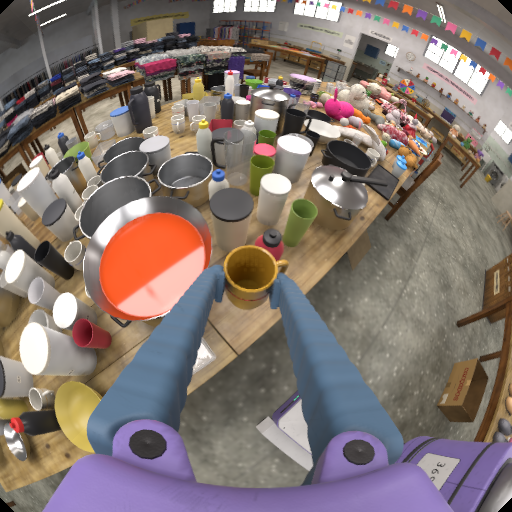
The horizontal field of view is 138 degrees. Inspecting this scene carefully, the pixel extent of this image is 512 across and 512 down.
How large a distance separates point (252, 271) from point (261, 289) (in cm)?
9.4

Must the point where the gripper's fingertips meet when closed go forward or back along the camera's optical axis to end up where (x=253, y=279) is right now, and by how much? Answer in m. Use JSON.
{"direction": "forward", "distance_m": 0.074}

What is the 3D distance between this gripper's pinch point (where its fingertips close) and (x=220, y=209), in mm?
315

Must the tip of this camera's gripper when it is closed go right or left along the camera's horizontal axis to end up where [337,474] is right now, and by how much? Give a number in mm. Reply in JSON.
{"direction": "right", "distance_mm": 30}

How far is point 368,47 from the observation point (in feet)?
17.04

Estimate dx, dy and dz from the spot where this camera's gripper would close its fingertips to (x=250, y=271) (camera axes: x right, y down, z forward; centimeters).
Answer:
(0.2, -1.7, 6.4)

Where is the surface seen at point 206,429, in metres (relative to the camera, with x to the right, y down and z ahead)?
(-0.305, 1.068, 0.976)

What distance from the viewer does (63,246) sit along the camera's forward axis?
624 millimetres

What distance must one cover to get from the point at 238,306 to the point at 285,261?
0.10m

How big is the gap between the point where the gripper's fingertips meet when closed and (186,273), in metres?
0.21

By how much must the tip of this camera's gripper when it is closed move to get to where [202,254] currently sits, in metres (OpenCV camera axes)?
(-0.113, -0.047, 0.183)

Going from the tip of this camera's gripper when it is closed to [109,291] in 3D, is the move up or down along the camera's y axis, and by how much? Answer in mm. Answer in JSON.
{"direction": "down", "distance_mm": 39}

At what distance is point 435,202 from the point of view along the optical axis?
2417mm

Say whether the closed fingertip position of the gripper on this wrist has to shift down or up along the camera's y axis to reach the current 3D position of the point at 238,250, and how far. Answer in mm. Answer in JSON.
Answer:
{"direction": "up", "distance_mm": 51}

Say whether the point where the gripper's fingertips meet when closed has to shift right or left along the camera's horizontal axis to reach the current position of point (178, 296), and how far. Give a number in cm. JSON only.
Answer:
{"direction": "left", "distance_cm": 15.4}

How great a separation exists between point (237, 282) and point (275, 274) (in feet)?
0.35

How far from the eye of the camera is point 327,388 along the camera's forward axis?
0.236 feet

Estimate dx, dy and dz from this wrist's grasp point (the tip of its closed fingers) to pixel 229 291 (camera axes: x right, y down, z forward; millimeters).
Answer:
(-26, 7, -5)

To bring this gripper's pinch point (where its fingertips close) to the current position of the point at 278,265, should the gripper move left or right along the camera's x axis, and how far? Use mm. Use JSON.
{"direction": "right", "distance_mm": 45}

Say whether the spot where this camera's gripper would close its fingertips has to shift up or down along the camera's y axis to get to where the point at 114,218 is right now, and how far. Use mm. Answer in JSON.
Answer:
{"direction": "up", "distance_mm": 142}
